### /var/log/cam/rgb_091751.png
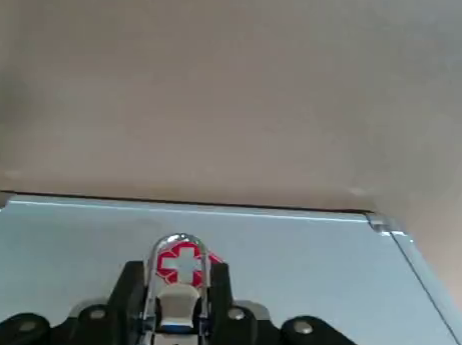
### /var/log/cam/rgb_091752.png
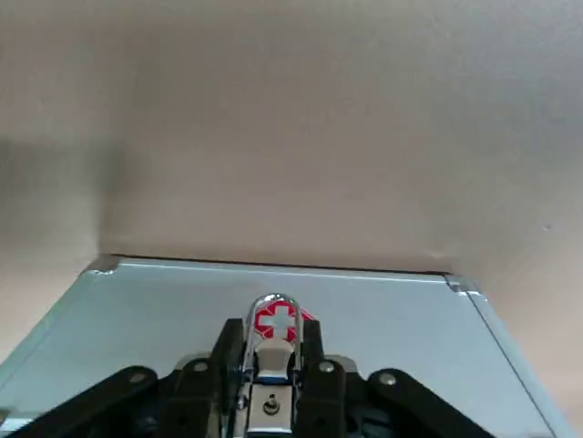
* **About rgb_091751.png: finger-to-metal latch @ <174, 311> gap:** 1.2 centimetres
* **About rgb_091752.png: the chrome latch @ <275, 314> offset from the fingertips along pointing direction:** 2.6 centimetres
